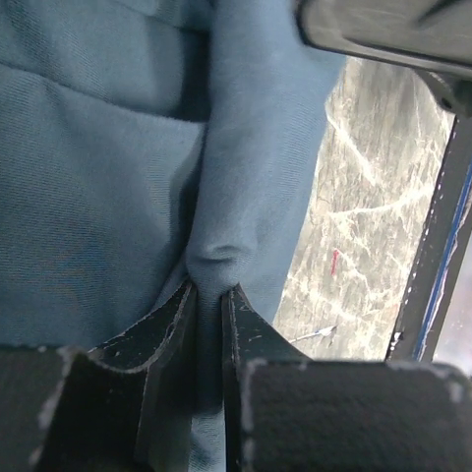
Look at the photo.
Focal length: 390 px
how far r the fingers from the cloth at (114, 147)
Answer in cm.
=> about 6.2 cm
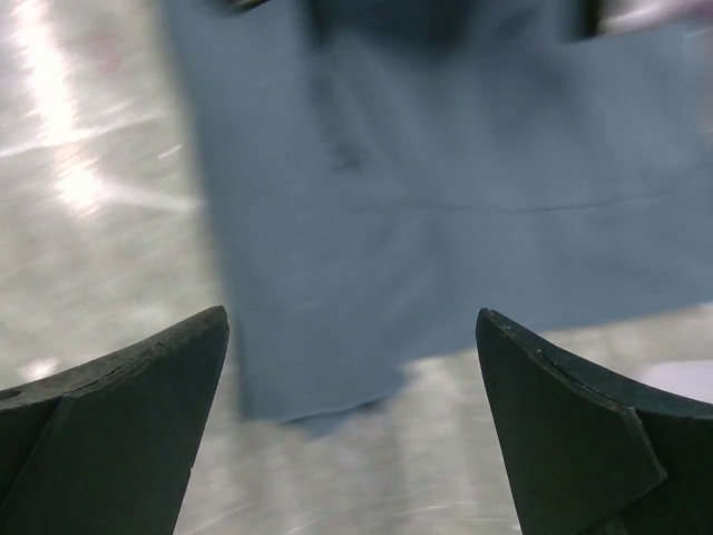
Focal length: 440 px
how far r the fingers from the cloth at (419, 166)
Answer in cm.
=> about 11.0 cm
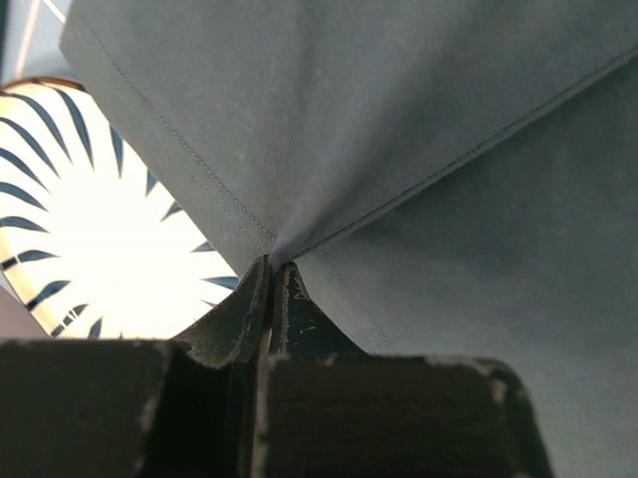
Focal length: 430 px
how far r the fingers from the white plate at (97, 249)
Answer in cm.
=> about 13.5 cm
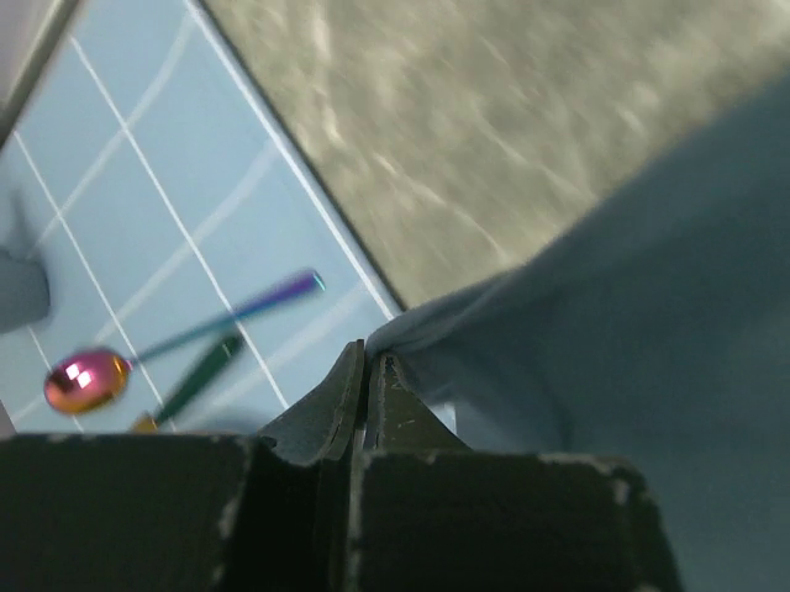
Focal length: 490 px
how far r the fingers from the iridescent spoon at (91, 376)
Answer in cm.
=> about 23.0 cm
